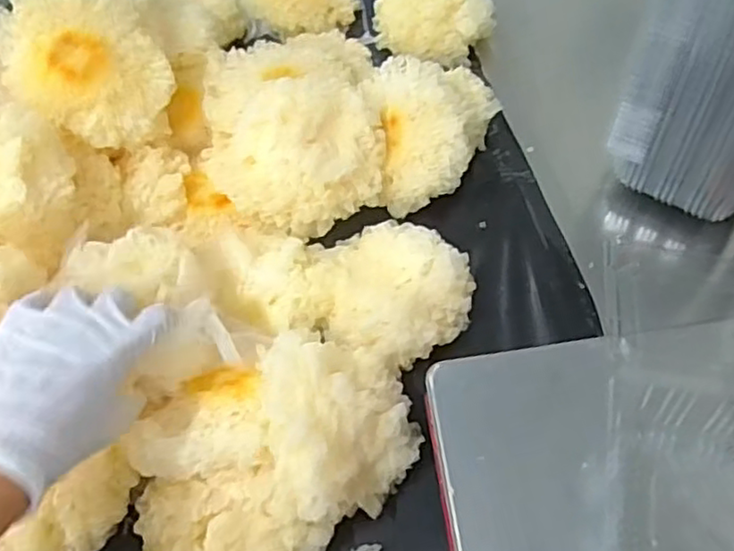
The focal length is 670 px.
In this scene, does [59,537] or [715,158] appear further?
[715,158]

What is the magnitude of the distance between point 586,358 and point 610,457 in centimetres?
6.2

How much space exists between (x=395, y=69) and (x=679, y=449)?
1.307 feet

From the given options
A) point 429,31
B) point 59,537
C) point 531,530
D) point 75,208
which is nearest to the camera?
point 531,530

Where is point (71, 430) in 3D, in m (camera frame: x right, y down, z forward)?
(-0.159, 0.084, 0.372)

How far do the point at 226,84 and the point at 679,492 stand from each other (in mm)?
491

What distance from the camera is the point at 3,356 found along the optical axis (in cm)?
38.6

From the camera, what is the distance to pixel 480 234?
0.590 meters

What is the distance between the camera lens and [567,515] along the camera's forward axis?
0.363m

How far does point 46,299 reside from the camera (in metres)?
0.428

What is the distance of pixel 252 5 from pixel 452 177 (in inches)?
13.55

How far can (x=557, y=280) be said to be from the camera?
1.809 ft

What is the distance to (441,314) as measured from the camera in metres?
0.524

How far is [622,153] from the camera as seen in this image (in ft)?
1.825

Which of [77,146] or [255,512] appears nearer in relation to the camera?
[255,512]

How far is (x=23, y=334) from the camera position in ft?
1.296

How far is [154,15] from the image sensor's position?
0.639m

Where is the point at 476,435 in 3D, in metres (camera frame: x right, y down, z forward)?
(0.065, 0.094, 0.392)

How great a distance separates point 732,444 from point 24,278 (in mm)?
451

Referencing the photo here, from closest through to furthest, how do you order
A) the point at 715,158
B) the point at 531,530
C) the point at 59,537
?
the point at 531,530 < the point at 59,537 < the point at 715,158

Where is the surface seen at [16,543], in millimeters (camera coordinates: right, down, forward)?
(-212, 163, 421)

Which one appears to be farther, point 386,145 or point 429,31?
point 429,31

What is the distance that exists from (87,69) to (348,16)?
306 mm
